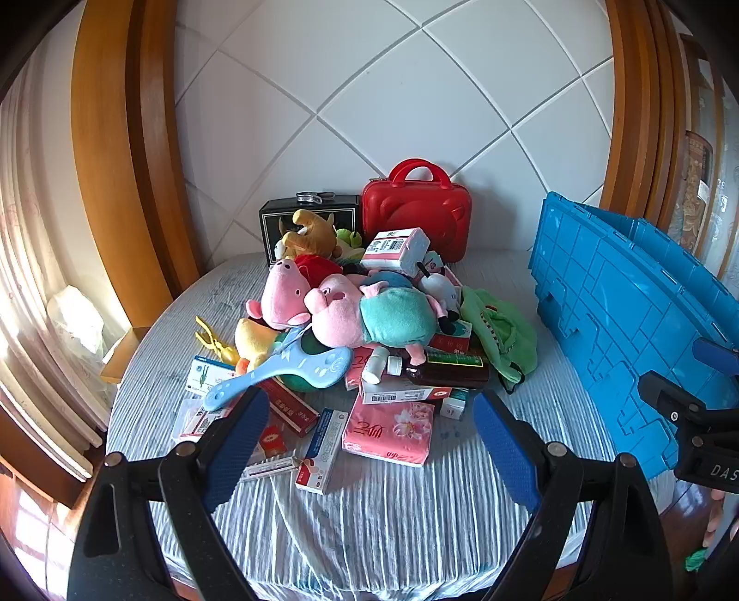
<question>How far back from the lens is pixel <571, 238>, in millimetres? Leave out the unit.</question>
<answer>421</answer>
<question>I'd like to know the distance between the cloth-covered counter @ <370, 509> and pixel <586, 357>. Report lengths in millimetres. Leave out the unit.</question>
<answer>468</answer>
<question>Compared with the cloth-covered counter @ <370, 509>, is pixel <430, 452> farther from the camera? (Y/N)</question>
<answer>Y.</answer>
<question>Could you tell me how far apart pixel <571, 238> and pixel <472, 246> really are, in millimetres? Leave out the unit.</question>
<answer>511</answer>
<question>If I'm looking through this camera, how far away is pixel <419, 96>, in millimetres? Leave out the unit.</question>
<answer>629</answer>
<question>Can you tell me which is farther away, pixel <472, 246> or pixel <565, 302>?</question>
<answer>pixel <472, 246></answer>
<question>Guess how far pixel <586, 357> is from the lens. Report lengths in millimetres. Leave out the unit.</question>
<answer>426</answer>
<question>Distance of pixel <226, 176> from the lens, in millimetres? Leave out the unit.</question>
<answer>735</answer>
